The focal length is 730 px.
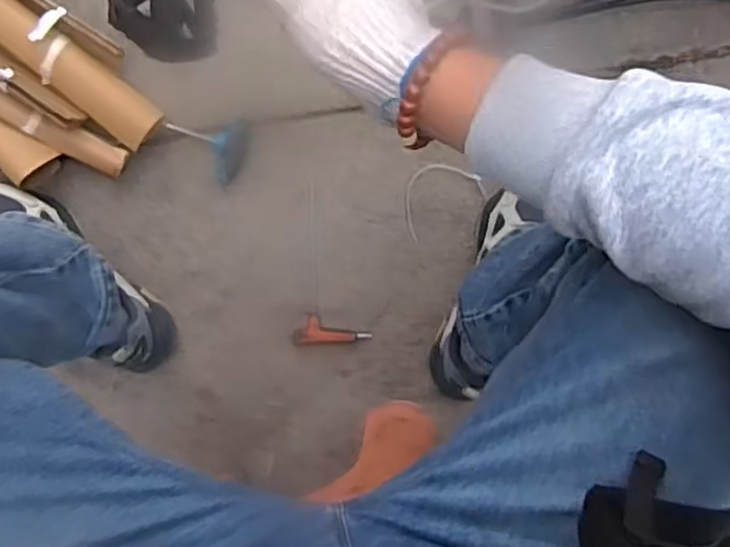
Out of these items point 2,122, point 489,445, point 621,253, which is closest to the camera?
point 621,253

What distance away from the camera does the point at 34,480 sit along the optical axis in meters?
0.439

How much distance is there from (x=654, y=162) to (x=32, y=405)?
39.8 centimetres

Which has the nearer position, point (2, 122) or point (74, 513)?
point (74, 513)

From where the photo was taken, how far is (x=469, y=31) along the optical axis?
0.899m

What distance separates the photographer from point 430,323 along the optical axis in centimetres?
86.7

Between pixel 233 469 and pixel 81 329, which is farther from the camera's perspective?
pixel 233 469

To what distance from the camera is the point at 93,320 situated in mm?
726

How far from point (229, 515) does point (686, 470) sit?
0.300m

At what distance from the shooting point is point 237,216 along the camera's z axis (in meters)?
0.902

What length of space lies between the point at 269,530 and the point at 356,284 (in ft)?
1.280

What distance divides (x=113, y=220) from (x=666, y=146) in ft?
2.295

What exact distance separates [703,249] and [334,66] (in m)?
0.211

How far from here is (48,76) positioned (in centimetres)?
81.2

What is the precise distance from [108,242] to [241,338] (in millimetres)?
204

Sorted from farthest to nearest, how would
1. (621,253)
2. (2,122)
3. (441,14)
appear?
(441,14) → (2,122) → (621,253)

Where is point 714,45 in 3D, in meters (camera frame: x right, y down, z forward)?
(0.410, -0.269, 0.894)

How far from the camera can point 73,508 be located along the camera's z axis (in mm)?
451

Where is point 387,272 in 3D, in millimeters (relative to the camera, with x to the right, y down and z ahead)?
(25, 0, 860)

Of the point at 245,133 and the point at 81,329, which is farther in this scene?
the point at 245,133

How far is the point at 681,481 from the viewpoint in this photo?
1.412 feet

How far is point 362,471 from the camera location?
2.394 feet

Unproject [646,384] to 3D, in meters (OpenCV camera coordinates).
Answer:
(0.162, 0.065, 0.432)
